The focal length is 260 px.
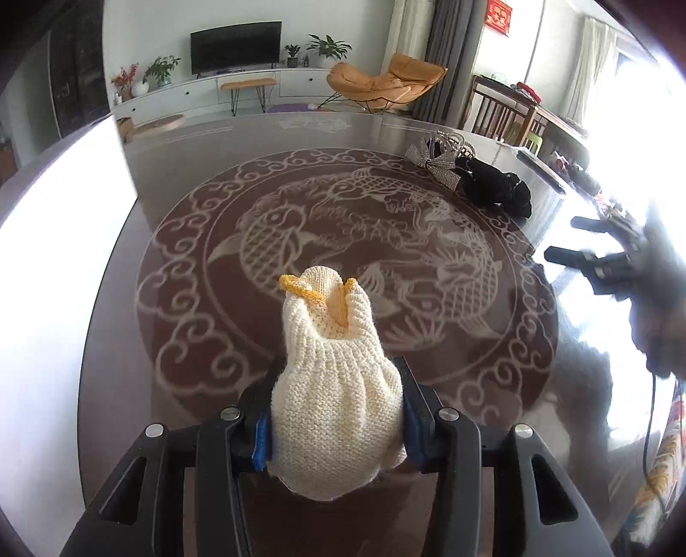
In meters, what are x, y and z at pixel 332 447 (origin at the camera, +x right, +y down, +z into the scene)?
(-0.001, 0.049, 0.076)

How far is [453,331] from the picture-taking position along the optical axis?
0.162 m

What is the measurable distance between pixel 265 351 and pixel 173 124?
2550 millimetres

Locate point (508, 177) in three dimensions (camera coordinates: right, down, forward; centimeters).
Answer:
(20.7, -14.4, 24.2)

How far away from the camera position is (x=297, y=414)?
8.0 cm

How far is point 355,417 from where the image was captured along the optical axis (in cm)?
8.2

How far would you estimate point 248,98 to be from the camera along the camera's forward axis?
186.3cm

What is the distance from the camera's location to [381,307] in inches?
6.59

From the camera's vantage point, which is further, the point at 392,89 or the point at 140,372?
the point at 392,89

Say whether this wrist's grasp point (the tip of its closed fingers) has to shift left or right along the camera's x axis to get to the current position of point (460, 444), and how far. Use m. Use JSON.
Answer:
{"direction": "right", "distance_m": 0.035}

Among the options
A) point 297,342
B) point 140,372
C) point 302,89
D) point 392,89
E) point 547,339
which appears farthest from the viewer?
point 302,89

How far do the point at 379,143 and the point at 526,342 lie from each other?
0.323m

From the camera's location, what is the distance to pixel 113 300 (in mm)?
146

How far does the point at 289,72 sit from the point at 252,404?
2.759 m

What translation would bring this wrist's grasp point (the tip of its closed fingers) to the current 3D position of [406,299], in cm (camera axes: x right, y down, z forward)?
(4.8, -3.4, 4.3)

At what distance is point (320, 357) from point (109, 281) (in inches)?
7.43

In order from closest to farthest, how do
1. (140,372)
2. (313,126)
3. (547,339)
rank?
(140,372), (547,339), (313,126)

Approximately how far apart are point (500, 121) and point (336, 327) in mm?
2436

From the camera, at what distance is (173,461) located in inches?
2.21

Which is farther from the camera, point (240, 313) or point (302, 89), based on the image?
point (302, 89)

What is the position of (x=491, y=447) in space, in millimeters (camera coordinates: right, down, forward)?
(47, 45, 60)

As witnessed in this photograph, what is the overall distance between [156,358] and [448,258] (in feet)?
0.735

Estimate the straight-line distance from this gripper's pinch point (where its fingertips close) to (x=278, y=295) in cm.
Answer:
6.1

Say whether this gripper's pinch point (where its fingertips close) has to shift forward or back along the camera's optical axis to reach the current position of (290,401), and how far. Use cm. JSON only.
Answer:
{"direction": "back", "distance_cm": 4.8}

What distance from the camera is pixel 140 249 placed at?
6.93 inches

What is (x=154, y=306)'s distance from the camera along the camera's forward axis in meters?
0.148
